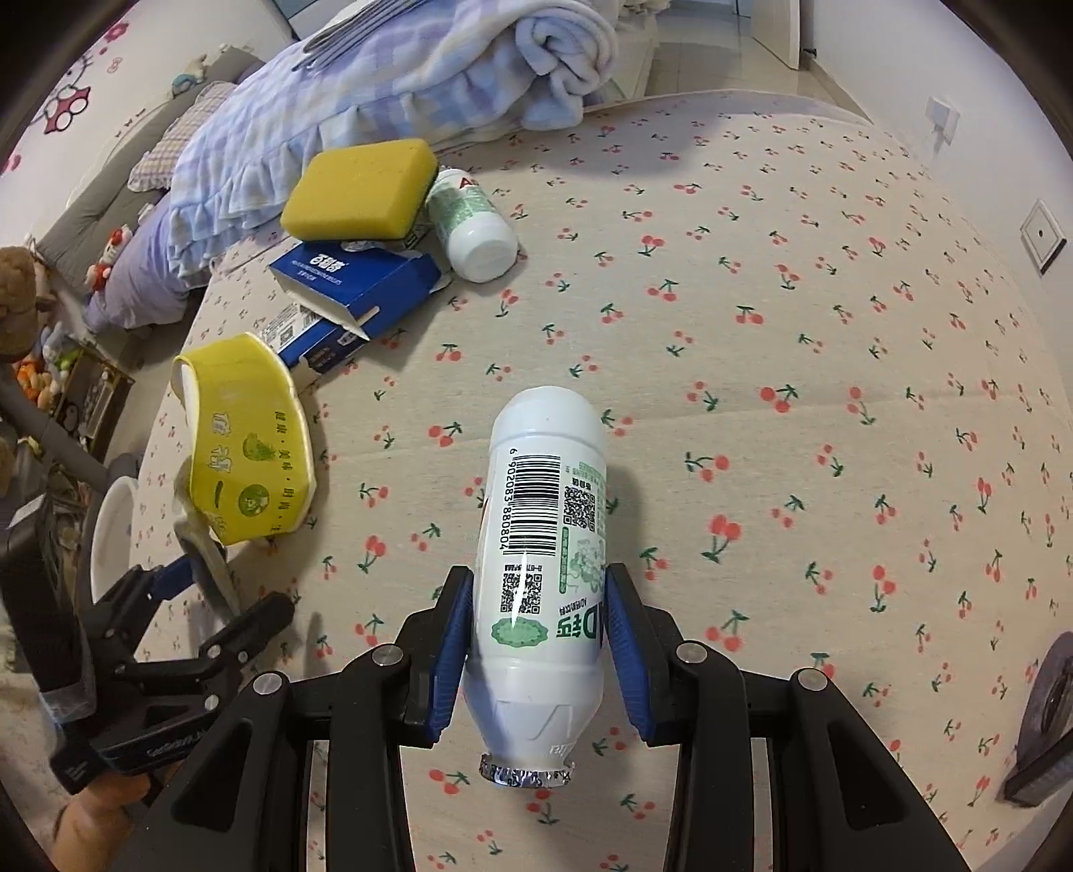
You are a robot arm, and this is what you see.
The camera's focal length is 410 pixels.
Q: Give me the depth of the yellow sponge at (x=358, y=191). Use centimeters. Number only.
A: 17.0
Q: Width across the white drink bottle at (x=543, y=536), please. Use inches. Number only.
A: 1.4
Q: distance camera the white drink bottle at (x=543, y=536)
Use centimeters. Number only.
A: 10.6
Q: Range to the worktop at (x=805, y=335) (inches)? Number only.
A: 6.3
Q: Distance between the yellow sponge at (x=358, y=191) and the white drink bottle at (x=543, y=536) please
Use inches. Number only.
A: 8.1
